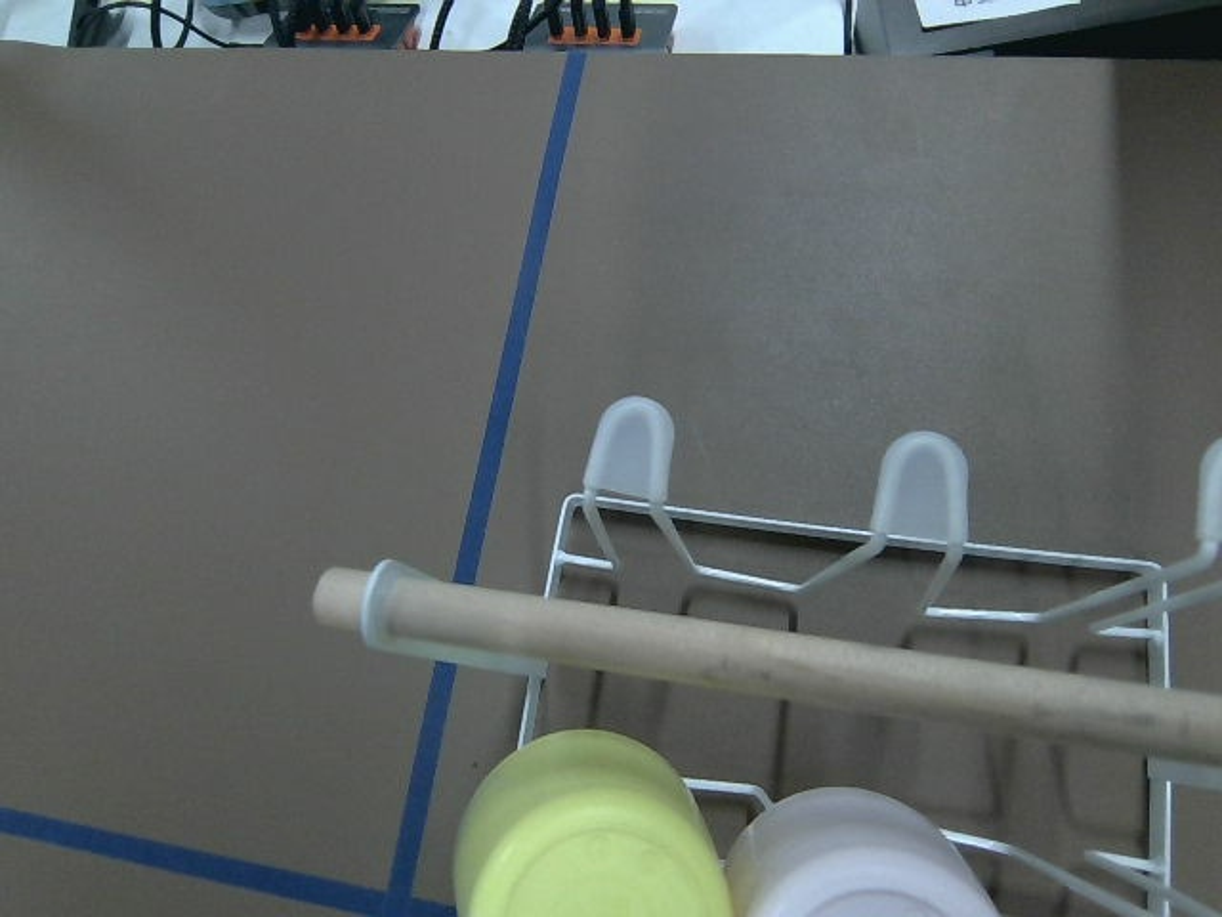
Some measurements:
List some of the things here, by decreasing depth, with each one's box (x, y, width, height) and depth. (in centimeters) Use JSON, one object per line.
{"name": "black electronic device", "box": [523, 0, 155, 53], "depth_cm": 53.9}
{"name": "white wire rack", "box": [519, 399, 703, 518], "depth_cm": 21.4}
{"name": "green plastic cup", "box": [454, 730, 277, 187], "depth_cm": 18.9}

